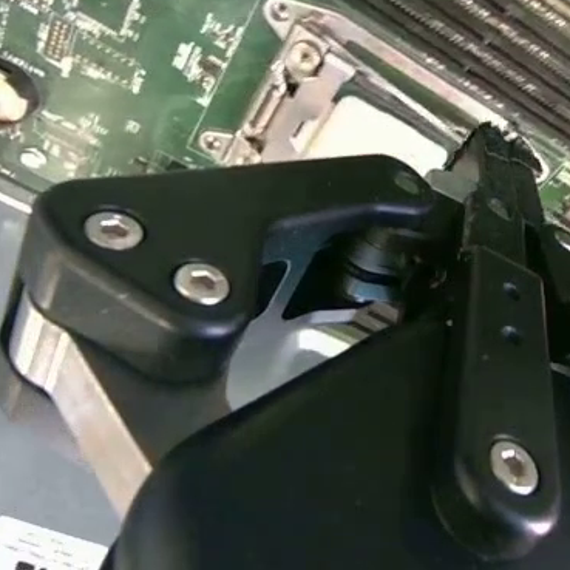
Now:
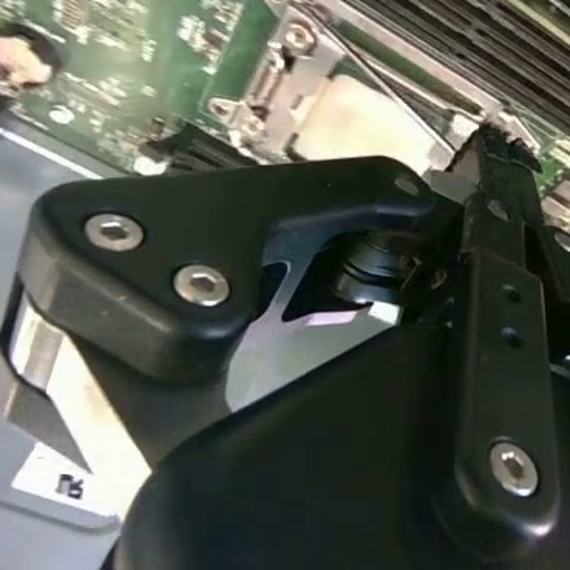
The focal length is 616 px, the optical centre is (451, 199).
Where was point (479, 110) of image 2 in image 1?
hidden
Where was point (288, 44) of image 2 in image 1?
[292, 65]
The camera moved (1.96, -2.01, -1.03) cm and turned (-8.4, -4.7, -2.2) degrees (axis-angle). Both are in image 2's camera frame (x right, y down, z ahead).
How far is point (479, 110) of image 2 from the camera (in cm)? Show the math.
Match in image 1: hidden, so can't triangulate
Estimated depth ~ 20.0 cm
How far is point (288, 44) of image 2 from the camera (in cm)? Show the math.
Match in image 1: (292, 65)
Lens distortion: small
Corrected for the turn = (292, 65) rotated by (8.4, 4.7, 2.2) degrees = (346, -35)
Shift in y = -35 - 44 = -79 px
Pixels from centre = -35 - 199 = -234 px
Depth = (focal length * move down - pixels from centre * move ahead) / shift = (616 * (-2.01) - (-234) * (-1.03)) / (-79) = (-1238.16 - 241.02) / (-79) = -1479.18 / (-79) = 18.7 cm
